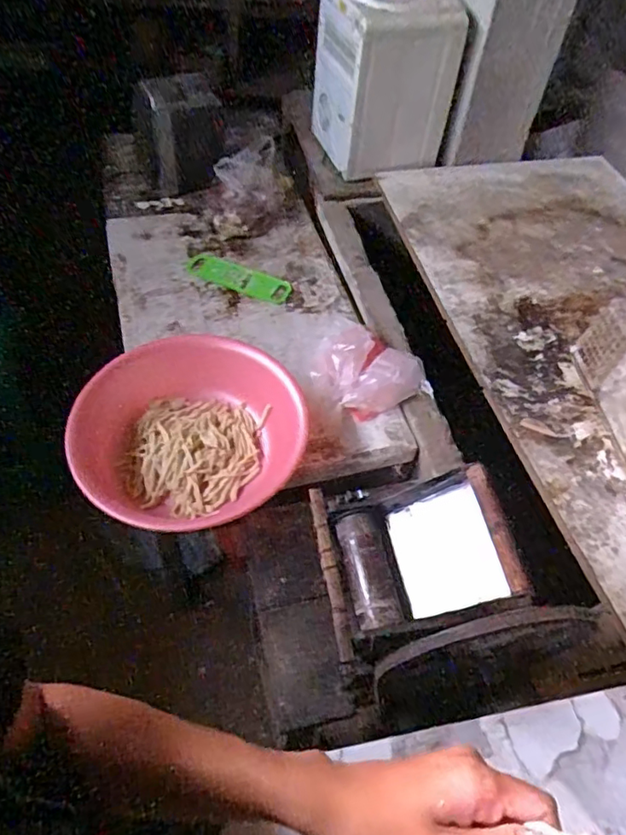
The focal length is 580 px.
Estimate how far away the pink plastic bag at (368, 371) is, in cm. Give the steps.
Opposite edges: (322, 338), (419, 393)
Actual size ≈ 24.0 cm
Size in pixels = √((419 - 322)² + (393 - 338)²) = 112 px
Depth = focal length · actual size / size in pixels = 580 · 24.0 / 112 = 124.3 cm
